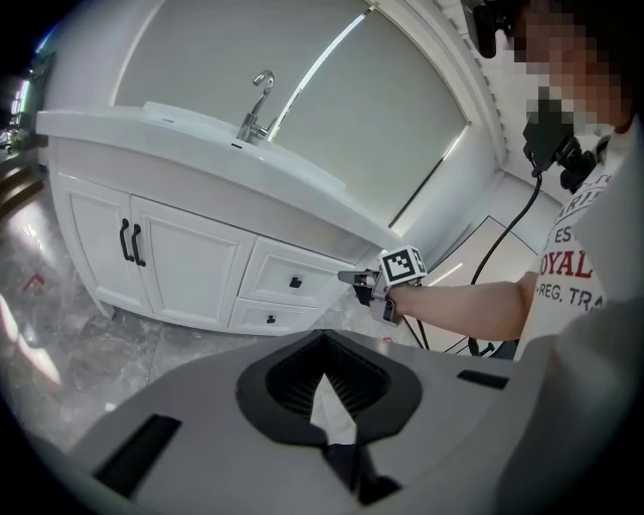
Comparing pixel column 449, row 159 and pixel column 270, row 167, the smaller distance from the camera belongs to pixel column 270, row 167.
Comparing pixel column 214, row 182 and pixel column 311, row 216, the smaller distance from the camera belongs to pixel column 214, row 182.
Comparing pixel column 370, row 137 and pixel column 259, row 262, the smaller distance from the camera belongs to pixel column 259, row 262.
